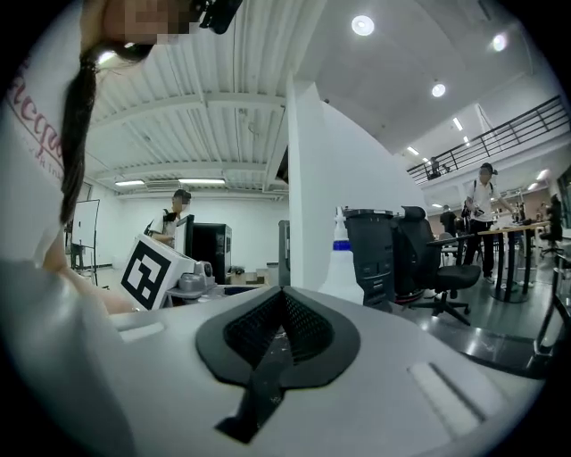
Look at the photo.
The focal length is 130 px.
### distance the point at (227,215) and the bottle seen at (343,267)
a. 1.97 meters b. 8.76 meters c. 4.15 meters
c

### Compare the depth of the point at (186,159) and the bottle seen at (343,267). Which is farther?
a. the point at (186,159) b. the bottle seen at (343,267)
a

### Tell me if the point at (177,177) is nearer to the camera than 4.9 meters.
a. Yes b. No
a

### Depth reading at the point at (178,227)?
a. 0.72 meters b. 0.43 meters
a

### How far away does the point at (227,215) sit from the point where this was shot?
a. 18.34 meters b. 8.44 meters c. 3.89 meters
c

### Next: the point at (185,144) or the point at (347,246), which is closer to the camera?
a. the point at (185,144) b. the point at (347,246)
b

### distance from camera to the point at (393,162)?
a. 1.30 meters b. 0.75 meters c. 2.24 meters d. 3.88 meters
c

